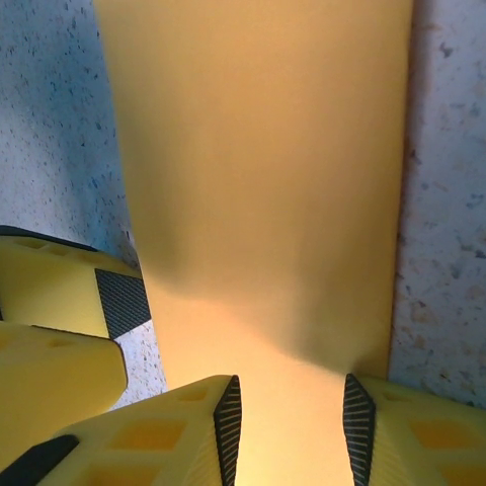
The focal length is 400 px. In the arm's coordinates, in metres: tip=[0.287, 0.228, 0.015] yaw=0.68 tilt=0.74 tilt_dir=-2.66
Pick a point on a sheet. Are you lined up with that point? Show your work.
Sheet: at (267, 152)
Going straight down, the gripper lands at: (317, 377)
Error right in the picture ~ -0.013 m
Error up in the picture ~ 0.054 m
Picture right, in the arm's axes = (cos(yaw), sin(yaw)) = (cos(0.68), sin(0.68)) = (0.778, 0.629)
Picture up, in the arm's axes = (-sin(yaw), cos(yaw)) = (-0.629, 0.778)
Move = error right * picture right + error up * picture up = -0.013 * (0.778, 0.629) + 0.054 * (-0.629, 0.778) = (-0.044, 0.034) m
Target = tip + move = (0.287, 0.228) + (-0.044, 0.034) = (0.243, 0.262) m
Length of the move = sqrt((-0.044)**2 + 0.034**2) = 0.056 m
Lined up (within 0.02 m)? 0.056 >= 0.02, so no
